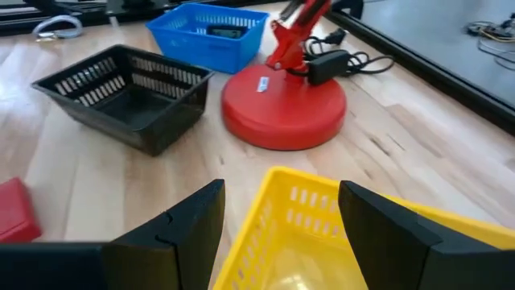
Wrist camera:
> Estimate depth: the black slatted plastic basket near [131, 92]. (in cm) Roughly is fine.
35 centimetres
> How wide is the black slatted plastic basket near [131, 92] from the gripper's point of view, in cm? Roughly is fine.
17 centimetres
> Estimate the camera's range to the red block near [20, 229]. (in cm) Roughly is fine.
19 centimetres
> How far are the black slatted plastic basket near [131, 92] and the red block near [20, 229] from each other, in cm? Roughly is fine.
21 centimetres
